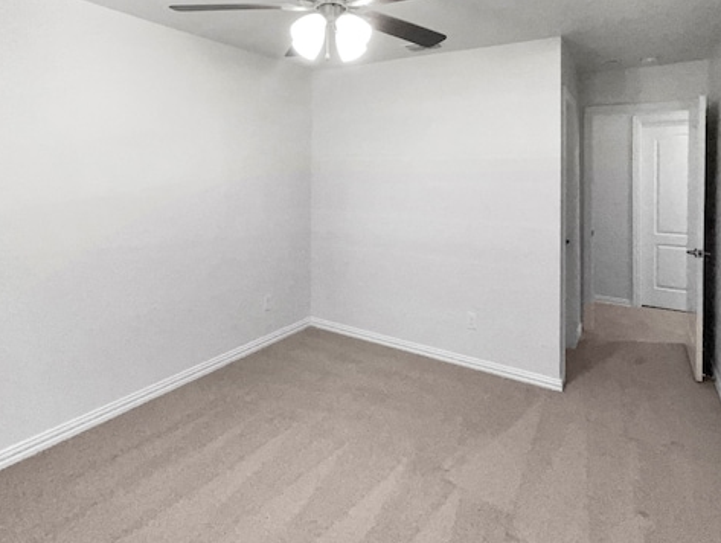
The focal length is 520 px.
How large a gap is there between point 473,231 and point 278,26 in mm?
1912

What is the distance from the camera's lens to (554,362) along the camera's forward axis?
3516 millimetres

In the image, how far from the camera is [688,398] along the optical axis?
3.30 metres

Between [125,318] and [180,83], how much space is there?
1.53 m

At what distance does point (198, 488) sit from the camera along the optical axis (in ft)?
7.64

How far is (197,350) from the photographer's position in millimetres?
3593

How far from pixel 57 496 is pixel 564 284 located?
10.7ft

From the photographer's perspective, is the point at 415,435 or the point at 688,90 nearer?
the point at 415,435

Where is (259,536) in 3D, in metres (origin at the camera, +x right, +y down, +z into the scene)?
(-0.40, 1.05, 2.03)

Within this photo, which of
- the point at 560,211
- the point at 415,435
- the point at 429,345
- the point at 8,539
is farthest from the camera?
the point at 429,345

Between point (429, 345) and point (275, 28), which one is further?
point (429, 345)

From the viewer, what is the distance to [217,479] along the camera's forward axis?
240 cm

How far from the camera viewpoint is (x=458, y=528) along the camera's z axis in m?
2.09

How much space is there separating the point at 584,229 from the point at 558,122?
1704 millimetres

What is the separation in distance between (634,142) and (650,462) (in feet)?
12.3

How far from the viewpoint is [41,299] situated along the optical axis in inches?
103

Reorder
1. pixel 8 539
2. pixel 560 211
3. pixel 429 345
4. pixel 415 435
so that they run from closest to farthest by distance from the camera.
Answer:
pixel 8 539, pixel 415 435, pixel 560 211, pixel 429 345

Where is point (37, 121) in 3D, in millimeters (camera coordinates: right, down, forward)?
(-1614, -748, 2531)

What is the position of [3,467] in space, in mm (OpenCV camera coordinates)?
(-1747, 959, 2462)

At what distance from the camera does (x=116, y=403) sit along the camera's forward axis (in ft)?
9.92

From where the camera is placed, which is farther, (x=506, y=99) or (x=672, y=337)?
(x=672, y=337)

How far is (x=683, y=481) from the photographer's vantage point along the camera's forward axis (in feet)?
7.87

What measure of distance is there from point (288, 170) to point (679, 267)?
13.6 ft
